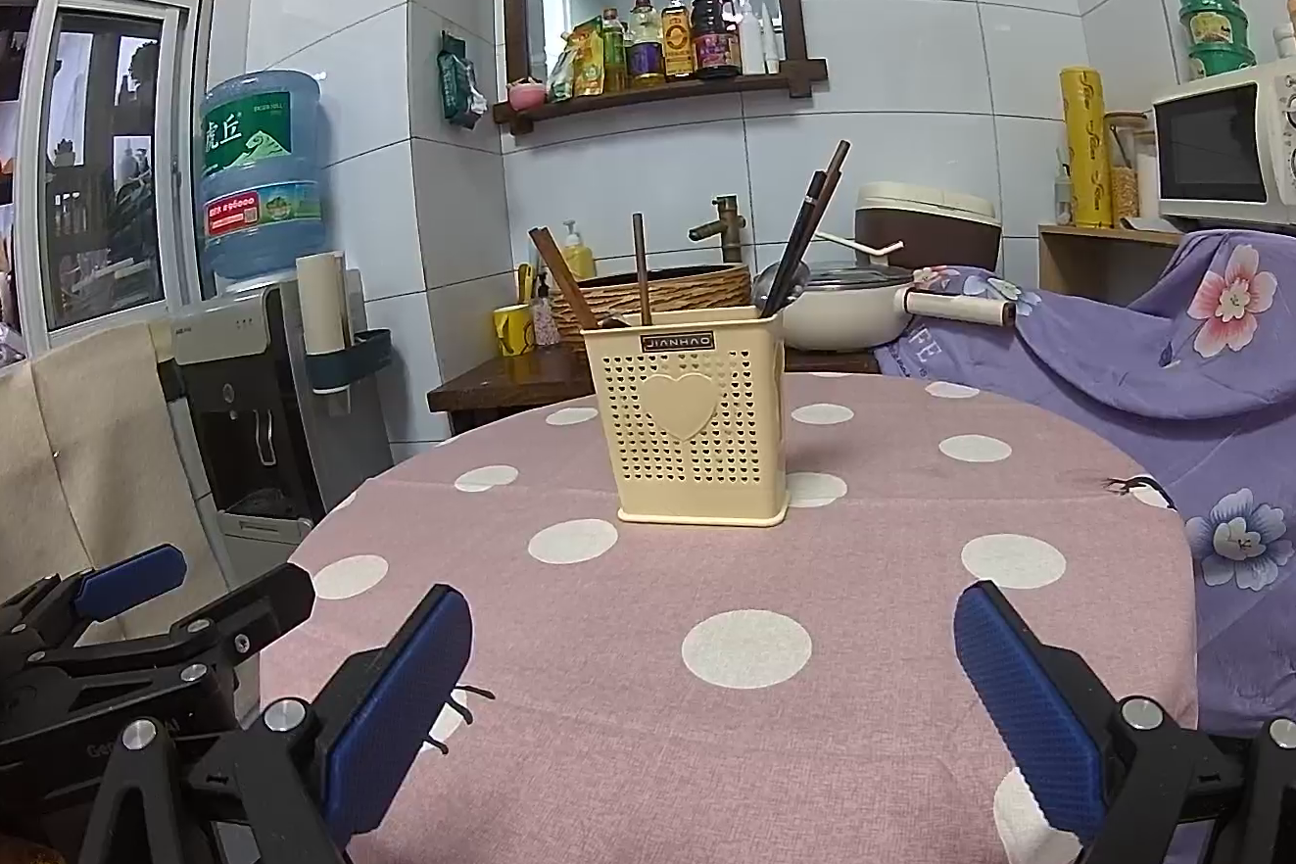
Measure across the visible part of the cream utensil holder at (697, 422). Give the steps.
Physical size: about 13.6 cm
Opposite edges: (602, 425), (784, 414)
Size in the image = sqrt((784 - 602)^2 + (425 - 414)^2) = 182 px
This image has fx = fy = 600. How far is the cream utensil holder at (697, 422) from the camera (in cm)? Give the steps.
Distance = focal length * physical size / size in the image = 600 * 13.6 / 182 = 44.8 cm
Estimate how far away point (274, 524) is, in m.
0.89
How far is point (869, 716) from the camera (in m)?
0.25
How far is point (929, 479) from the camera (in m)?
0.49
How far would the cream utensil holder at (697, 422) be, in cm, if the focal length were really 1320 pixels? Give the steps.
Distance = focal length * physical size / size in the image = 1320 * 13.6 / 182 = 98.6 cm
